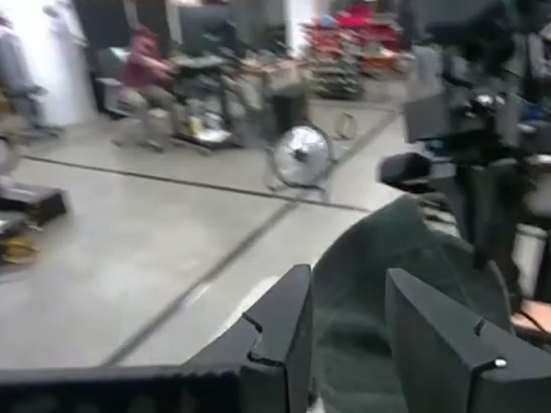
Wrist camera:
The estimated depth of the point at column 385, row 22 from the camera is 475 cm.
The depth of the point at column 124, row 221 is 310 cm.
Between the point at column 264, row 259 and the point at column 283, row 167, the one lying at greater depth is the point at column 283, row 167.
Depth-wise, of the point at column 144, row 79 and the point at column 293, row 249, the nearer is the point at column 293, row 249.
The actual distance between the point at column 124, row 221 and the point at column 283, row 167 is close to 132 cm.
The distance between the lens and the point at column 213, row 86 is 446 cm.
